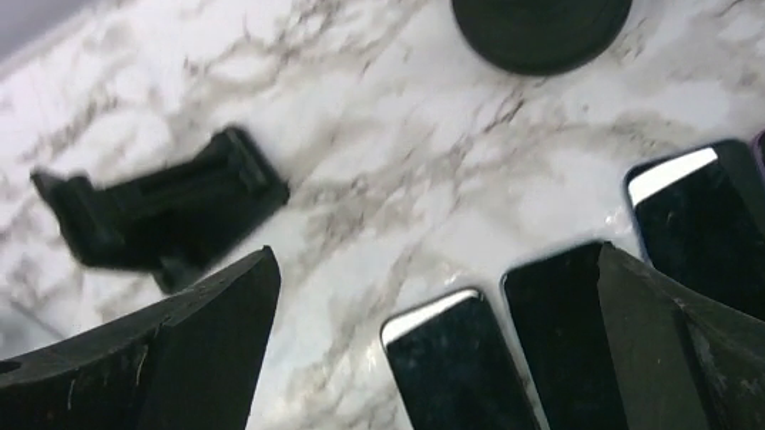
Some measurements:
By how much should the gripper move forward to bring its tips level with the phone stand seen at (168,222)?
~13.0 cm
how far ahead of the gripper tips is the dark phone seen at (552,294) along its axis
~8.0 cm
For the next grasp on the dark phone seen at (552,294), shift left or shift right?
right
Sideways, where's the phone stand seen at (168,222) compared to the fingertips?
left 17.5 cm
